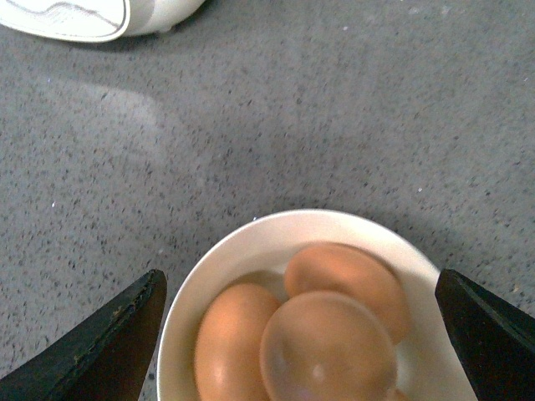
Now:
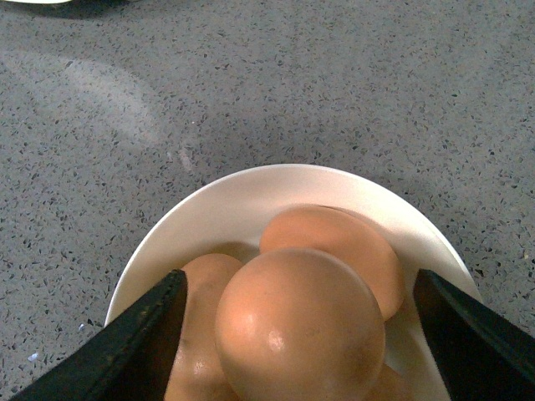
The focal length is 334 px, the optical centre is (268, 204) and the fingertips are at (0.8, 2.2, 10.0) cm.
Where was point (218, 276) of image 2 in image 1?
[251, 306]
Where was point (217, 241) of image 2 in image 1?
[246, 271]
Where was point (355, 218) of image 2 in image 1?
[365, 255]
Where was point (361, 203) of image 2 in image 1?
[371, 242]
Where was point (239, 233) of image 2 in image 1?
[265, 265]
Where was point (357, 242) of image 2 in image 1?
[369, 278]
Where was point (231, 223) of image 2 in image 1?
[257, 256]
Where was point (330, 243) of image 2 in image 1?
[345, 279]
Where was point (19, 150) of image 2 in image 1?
[62, 177]
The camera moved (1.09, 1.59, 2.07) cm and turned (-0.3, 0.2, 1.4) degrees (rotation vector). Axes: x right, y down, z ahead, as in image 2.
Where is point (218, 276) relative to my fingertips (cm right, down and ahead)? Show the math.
In image 1: (251, 306)
Lens distortion: small
Corrected for the turn = (251, 306) rotated by (0.3, -0.2, -1.4) degrees = (252, 305)
Disparity in x = 252 − 218 = 34 px
Pixels from centre = 252 − 268 = -16 px
Depth = (focal length × move right − pixels from centre × move ahead) ÷ disparity = (334 × 1.09 − (-16) × 2.07) ÷ 34 = (364.06 − (-33.12)) ÷ 34 = 397.18 ÷ 34 = 11.7 cm
Right of the camera = (x − centre x) × depth ÷ focal length = (218 − 268) × 11.7 ÷ 334 = -1.8 cm
Down from the camera = (y − centre y) × depth ÷ focal length = (276 − 204) × 11.7 ÷ 334 = 2.5 cm
From the fingertips = (right, down, depth) − fingertips = (-1.8, 2.5, 11.7) − (0.8, 2.2, 10.0) = (-2.6, 0.3, 1.7) cm
Between the fingers? maybe
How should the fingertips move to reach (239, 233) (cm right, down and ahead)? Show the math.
In image 1: (265, 265)
Lens distortion: small
Corrected for the turn = (265, 265) rotated by (0.3, -0.2, -1.4) degrees = (265, 263)
Disparity in y = 263 − 233 = 30 px
Pixels from centre = 263 − 204 = 59 px
Depth = (focal length × move down − pixels from centre × move ahead) ÷ disparity = (334 × 1.59 − 59 × 2.07) ÷ 30 = (531.06 − 122.13) ÷ 30 = 408.93 ÷ 30 = 13.6 cm
Right of the camera = (x − centre x) × depth ÷ focal length = (239 − 268) × 13.6 ÷ 334 = -1.2 cm
Down from the camera = (y − centre y) × depth ÷ focal length = (233 − 204) × 13.6 ÷ 334 = 1.2 cm
From the fingertips = (right, down, depth) − fingertips = (-1.2, 1.2, 13.6) − (0.8, 2.2, 10.0) = (-2.0, -1.0, 3.6) cm
Between the fingers? no
